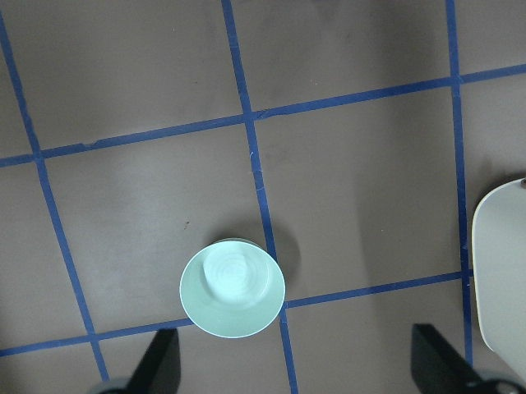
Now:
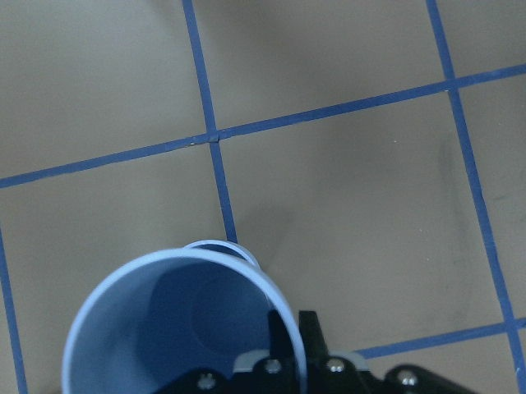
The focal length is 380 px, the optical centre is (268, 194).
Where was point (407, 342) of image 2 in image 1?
[163, 129]
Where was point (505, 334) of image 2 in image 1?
[243, 124]
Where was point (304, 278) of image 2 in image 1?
[72, 72]
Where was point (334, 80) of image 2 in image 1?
out of view
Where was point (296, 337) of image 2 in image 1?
moved
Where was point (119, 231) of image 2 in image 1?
out of view
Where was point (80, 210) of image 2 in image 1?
out of view
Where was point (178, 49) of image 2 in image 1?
out of view
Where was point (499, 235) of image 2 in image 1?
[242, 37]
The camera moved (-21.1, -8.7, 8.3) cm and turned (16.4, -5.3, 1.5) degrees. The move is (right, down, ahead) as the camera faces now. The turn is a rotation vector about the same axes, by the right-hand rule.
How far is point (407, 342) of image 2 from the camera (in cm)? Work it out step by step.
In image 1: (163, 129)
Lens distortion: small
Corrected for the turn = (163, 129) rotated by (-16.4, 5.3, -1.5) degrees = (201, 241)
Shift in x = 201 - 407 = -206 px
Pixels from centre = 201 - 268 = -67 px
Depth = (focal length × move right - pixels from centre × move ahead) / shift = (380 × (-21.1) - (-67) × 8.3) / (-206) = (-8018 - (-556.1)) / (-206) = -7461.9 / (-206) = 36.2 cm
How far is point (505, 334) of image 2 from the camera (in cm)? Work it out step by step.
In image 1: (243, 124)
Lens distortion: small
Corrected for the turn = (243, 124) rotated by (-16.4, 5.3, -1.5) degrees = (278, 234)
Shift in x = 278 - 505 = -227 px
Pixels from centre = 278 - 268 = 10 px
Depth = (focal length × move right - pixels from centre × move ahead) / shift = (380 × (-21.1) - 10 × 8.3) / (-227) = (-8018 - 83) / (-227) = -8101 / (-227) = 35.7 cm
